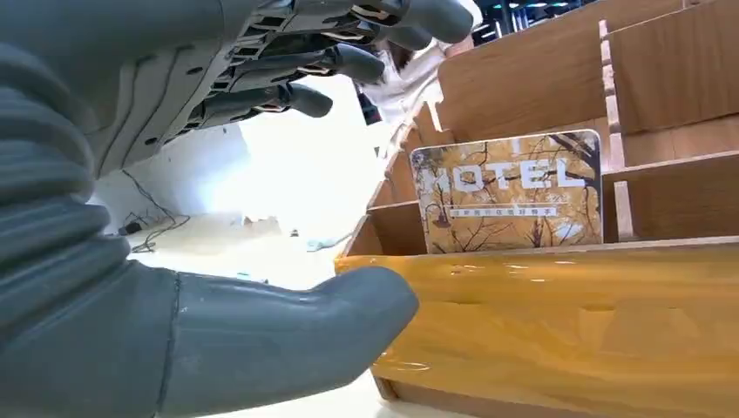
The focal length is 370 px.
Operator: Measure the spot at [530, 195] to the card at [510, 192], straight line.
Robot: 0.006 metres.
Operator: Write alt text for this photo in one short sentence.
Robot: A grey robotic hand reaches near a MOTEL card standing in a wooden compartment.
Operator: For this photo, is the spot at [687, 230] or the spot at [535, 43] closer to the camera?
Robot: The spot at [687, 230].
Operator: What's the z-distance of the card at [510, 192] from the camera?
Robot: 0.110 metres.
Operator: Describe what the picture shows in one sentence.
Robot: A grey robotic hand is held beside a brown divided wooden rack with shiny tan tape along its front, where a rectangular card printed with MOTEL and bare tree branches stands in a compartment.
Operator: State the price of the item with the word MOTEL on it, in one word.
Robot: Unknown
